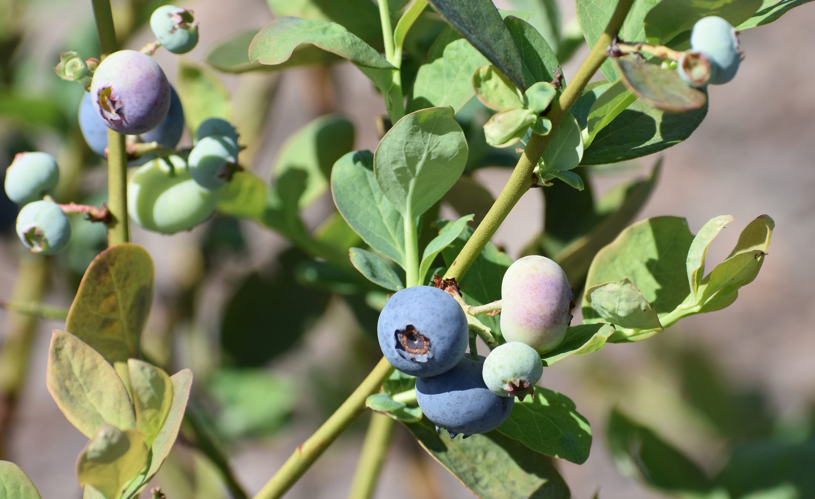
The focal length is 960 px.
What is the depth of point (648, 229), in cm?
16.7
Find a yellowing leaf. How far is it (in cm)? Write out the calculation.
Location: (86, 386)
Endpoints: (51, 336), (118, 427)
Apparent size = sqrt((118 - 51)**2 + (427 - 336)**2) = 113 px
Physical size ~ 1.8 cm
Depth = focal length * physical size / apparent size = 960 * 1.8 / 113 = 15.3 cm
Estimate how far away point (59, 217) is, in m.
0.161
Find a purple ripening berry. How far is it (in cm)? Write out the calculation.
Location: (130, 92)
Endpoints: (113, 52), (147, 130)
Apparent size = sqrt((147 - 113)**2 + (130 - 52)**2) = 85 px
Physical size ~ 1.3 cm
Depth = focal length * physical size / apparent size = 960 * 1.3 / 85 = 14.7 cm
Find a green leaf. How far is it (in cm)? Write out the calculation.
Location: (313, 34)
Endpoints: (254, 38), (394, 68)
Apparent size = sqrt((394 - 254)**2 + (68 - 38)**2) = 143 px
Physical size ~ 2.2 cm
Depth = focal length * physical size / apparent size = 960 * 2.2 / 143 = 14.8 cm
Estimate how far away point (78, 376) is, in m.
0.152
